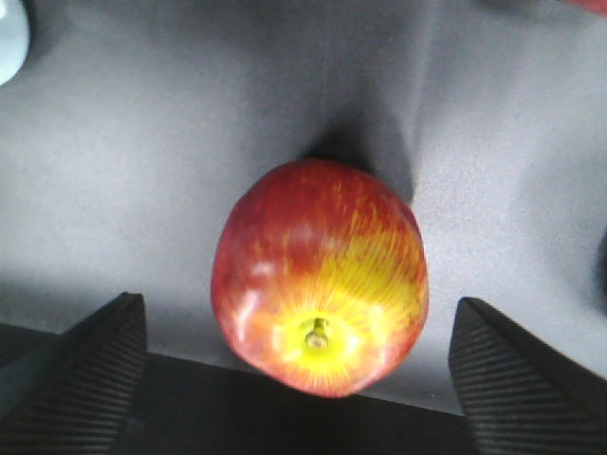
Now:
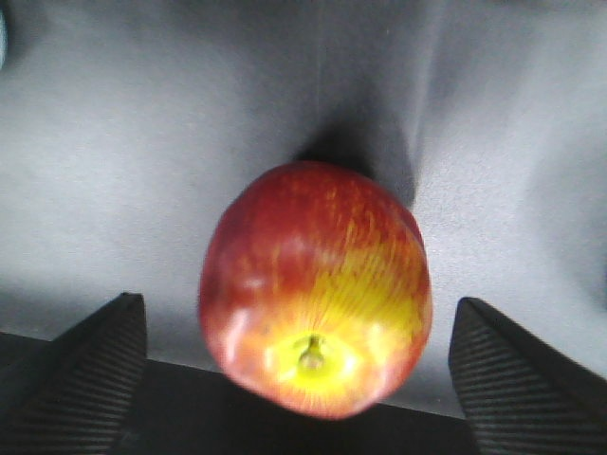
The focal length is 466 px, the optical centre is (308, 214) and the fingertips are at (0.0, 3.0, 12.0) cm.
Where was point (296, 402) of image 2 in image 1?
[300, 381]
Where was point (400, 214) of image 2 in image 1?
[400, 208]
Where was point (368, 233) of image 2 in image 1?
[371, 222]
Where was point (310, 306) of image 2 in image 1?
[317, 287]
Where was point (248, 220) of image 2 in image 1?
[260, 209]
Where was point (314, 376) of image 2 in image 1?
[318, 355]
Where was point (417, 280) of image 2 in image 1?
[415, 267]
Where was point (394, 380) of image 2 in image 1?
[392, 360]
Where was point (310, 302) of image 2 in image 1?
[317, 283]
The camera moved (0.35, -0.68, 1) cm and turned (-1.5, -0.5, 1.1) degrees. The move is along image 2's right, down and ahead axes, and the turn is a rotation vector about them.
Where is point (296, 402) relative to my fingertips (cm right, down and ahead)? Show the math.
Same point in image 1: (300, 381)
Lens distortion: small
Without the rotation = (300, 381) rotated by (1.5, 0.5, -1.1) degrees = (307, 367)
Disparity in y = 367 - 402 = -35 px
Pixels from centre = 367 - 214 = 153 px
Depth = (focal length × move down - pixels from centre × move ahead) / disparity = (466 × (-0.68) - 153 × 1) / (-35) = (-316.88 - 153) / (-35) = -469.88 / (-35) = 13.4 cm
Right of the camera = (x - centre x) × depth / focal length = (296 - 308) × 13.4 / 466 = -0.3 cm
Down from the camera = (y - centre y) × depth / focal length = (402 - 214) × 13.4 / 466 = 5.4 cm
Offset = (right, down, depth) - fingertips = (-0.3, 5.4, 13.4) - (0.0, 3.0, 12.0) = (-0.3, 2.4, 1.4) cm
Would the fingertips close on that exact spot? no
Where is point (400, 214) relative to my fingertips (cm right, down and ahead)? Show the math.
Same point in image 1: (400, 208)
Lens distortion: small
Without the rotation = (400, 208) rotated by (1.5, 0.5, -1.1) degrees = (404, 194)
Disparity in y = 194 - 214 = -20 px
Pixels from centre = 194 - 214 = -20 px
Depth = (focal length × move down - pixels from centre × move ahead) / disparity = (466 × (-0.68) - (-20) × 1) / (-20) = (-316.88 - (-20)) / (-20) = -296.88 / (-20) = 14.8 cm
Right of the camera = (x - centre x) × depth / focal length = (400 - 308) × 14.8 / 466 = 2.9 cm
Down from the camera = (y - centre y) × depth / focal length = (214 - 214) × 14.8 / 466 = 0.0 cm
Offset = (right, down, depth) - fingertips = (2.9, 0.0, 14.8) - (0.0, 3.0, 12.0) = (2.9, -3.0, 2.8) cm
Would the fingertips close on that exact spot? no
